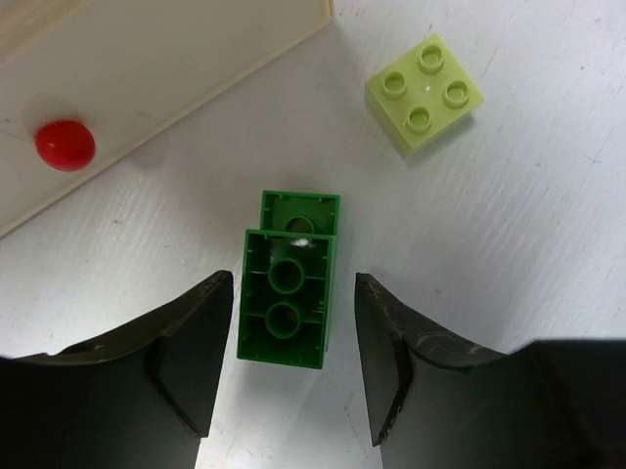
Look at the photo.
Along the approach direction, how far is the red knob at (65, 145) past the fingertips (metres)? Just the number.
0.029

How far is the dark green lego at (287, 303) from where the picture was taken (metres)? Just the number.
0.138

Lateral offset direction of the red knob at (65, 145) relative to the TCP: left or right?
left

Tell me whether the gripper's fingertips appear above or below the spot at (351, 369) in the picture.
above

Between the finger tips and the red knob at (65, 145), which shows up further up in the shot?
the red knob at (65, 145)

